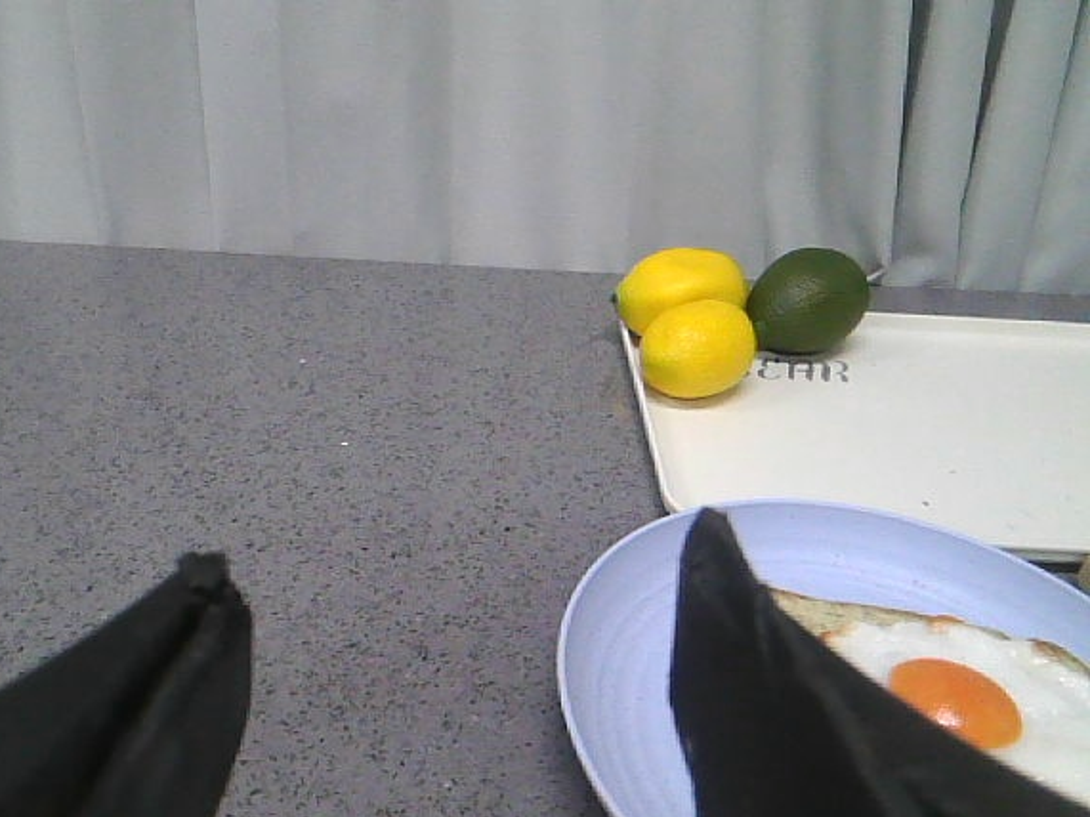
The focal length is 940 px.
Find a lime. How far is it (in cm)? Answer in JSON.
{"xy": [808, 300], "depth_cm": 57.4}
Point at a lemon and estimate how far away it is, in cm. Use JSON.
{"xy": [697, 348], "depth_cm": 52.6}
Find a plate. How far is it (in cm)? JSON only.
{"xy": [837, 552], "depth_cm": 41.0}
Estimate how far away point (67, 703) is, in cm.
7.6
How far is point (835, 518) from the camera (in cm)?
41.3
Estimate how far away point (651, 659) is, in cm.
36.6
